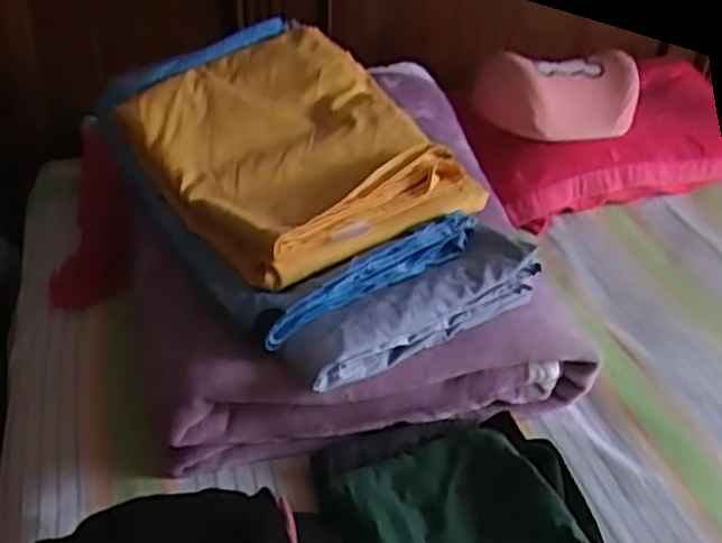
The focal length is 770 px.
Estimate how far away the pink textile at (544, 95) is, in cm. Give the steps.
Endpoints: (470, 96), (639, 94)
True size ≈ 28.8 cm
Size in pixels = √((639 - 470)² + (96 - 94)²) = 169 px
Distance from the camera = focal length × true size / size in pixels = 770 × 28.8 / 169 = 131.2 cm
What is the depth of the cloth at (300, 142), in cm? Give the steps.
Endpoints: (115, 111), (486, 203)
True size ≈ 47.5 cm
Size in pixels = √((486 - 115)² + (203 - 111)²) = 382 px
Distance from the camera = focal length × true size / size in pixels = 770 × 47.5 / 382 = 95.7 cm
